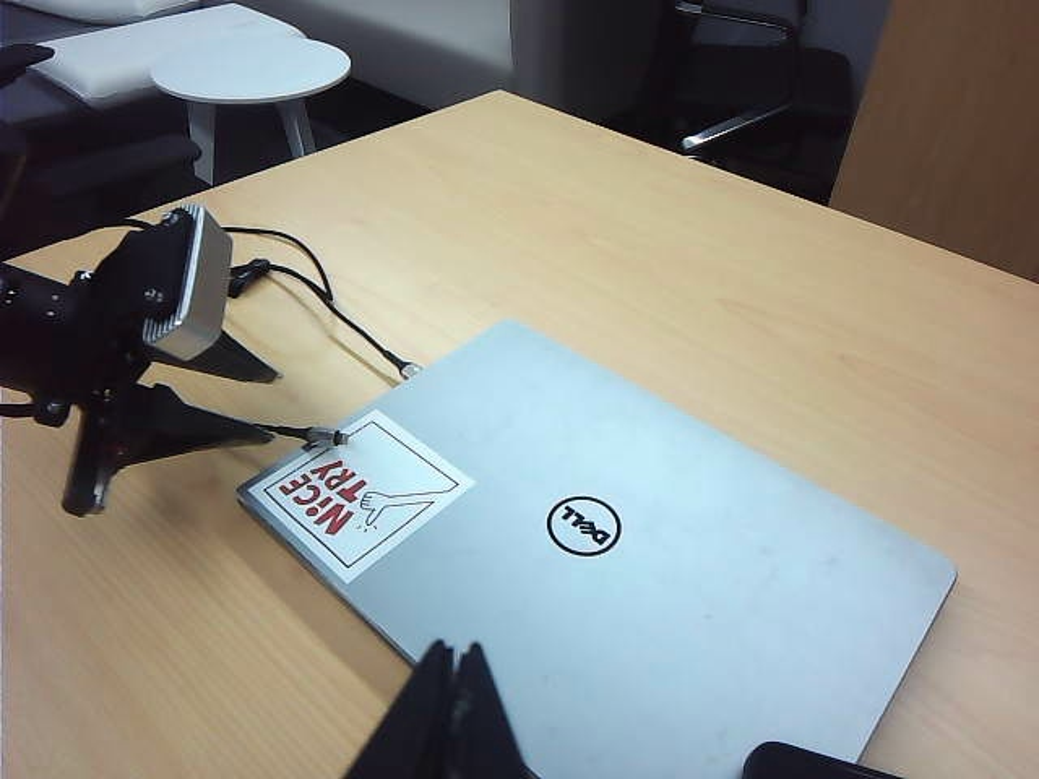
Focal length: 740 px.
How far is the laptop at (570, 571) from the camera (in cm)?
38.0
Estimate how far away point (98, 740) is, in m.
0.328
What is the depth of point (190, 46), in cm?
213.7
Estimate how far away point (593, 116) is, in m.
2.280
